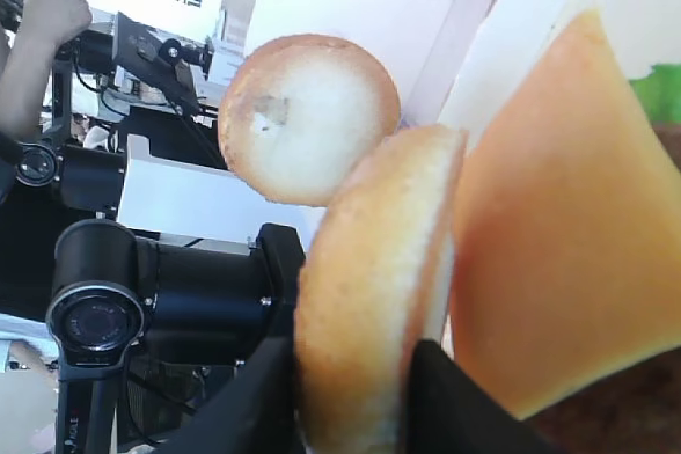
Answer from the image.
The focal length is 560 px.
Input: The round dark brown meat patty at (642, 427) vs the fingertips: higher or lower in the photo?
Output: Lower
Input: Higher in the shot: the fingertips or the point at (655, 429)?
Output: The fingertips
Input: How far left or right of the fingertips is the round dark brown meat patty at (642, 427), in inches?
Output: Right 2.6 in
